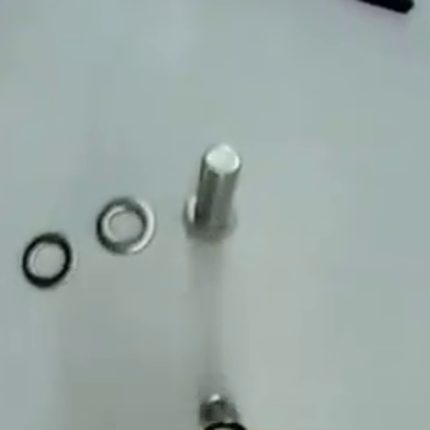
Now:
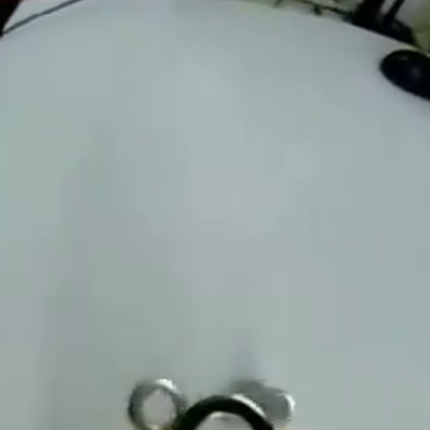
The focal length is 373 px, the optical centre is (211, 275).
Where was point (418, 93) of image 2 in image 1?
[368, 1]
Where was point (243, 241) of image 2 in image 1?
[205, 98]
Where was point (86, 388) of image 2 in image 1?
[62, 223]
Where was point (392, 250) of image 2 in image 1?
[350, 106]
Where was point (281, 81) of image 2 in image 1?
out of view
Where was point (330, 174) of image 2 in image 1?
[285, 52]
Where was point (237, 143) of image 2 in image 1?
[198, 34]
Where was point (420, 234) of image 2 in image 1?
[378, 97]
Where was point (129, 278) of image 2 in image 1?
[104, 131]
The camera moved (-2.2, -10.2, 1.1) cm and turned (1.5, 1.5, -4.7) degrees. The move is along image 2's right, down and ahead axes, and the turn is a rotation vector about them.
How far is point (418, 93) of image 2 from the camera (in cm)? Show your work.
In image 1: (368, 1)
Lens distortion: too large to triangulate
Depth ≈ 32.4 cm
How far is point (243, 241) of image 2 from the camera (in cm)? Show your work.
In image 1: (205, 98)
Lens distortion: too large to triangulate
Depth ≈ 24.6 cm
